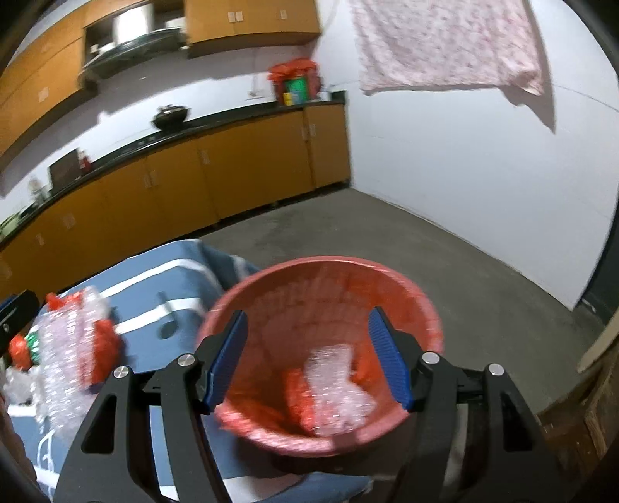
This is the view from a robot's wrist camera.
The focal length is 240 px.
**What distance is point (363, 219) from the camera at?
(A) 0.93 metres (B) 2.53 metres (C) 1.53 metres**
C

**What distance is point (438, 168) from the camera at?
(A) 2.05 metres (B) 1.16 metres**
B

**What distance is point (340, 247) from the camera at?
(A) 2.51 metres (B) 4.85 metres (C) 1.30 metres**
C

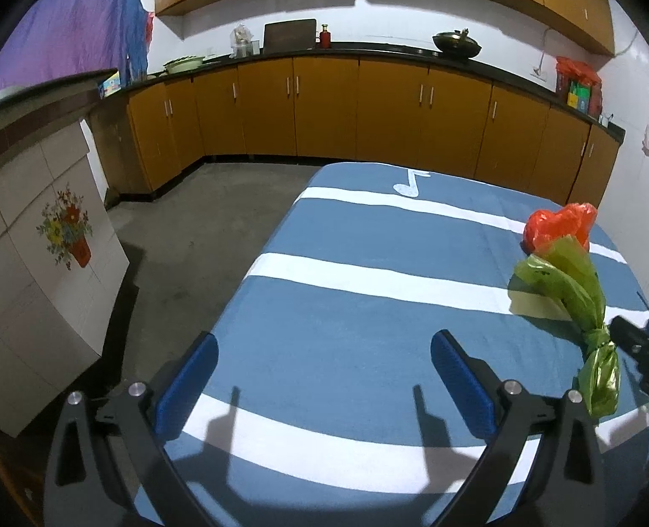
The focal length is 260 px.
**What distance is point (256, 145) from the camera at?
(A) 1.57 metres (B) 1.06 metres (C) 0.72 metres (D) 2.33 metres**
A

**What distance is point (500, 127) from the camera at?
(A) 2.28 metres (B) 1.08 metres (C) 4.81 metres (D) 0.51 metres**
B

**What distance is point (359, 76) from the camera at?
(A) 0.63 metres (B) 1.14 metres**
B

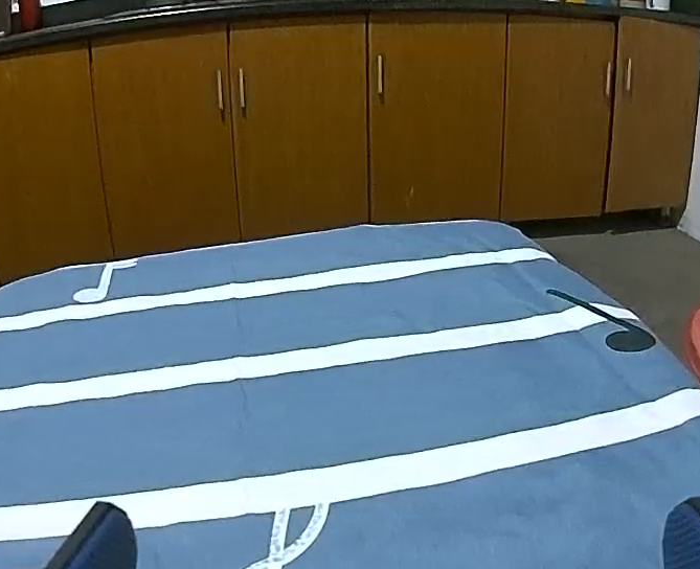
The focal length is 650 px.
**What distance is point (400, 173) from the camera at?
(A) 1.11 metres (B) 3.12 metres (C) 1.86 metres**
C

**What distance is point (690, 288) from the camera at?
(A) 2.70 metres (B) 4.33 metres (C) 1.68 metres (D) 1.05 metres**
C

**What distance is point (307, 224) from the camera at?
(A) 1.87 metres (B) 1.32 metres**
A

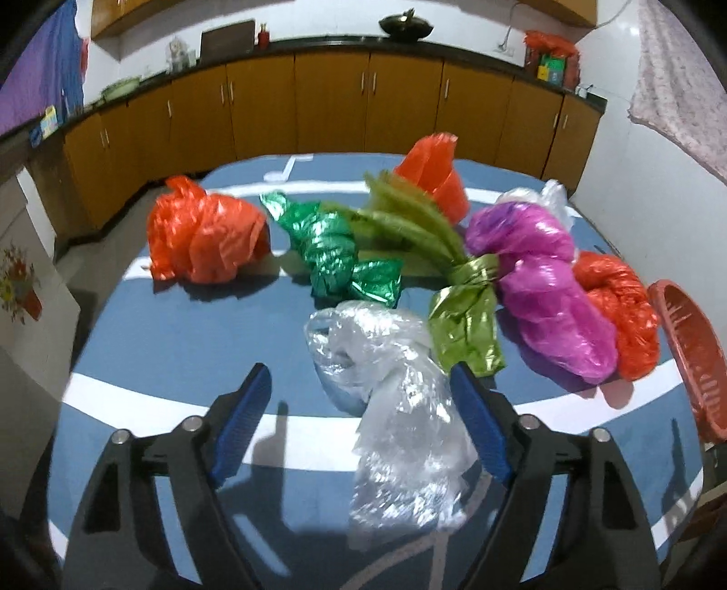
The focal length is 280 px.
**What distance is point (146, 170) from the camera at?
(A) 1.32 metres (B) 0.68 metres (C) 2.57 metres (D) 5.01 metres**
A

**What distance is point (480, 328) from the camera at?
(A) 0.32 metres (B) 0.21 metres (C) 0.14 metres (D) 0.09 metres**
C

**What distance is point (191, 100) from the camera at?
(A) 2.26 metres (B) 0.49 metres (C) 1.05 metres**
C

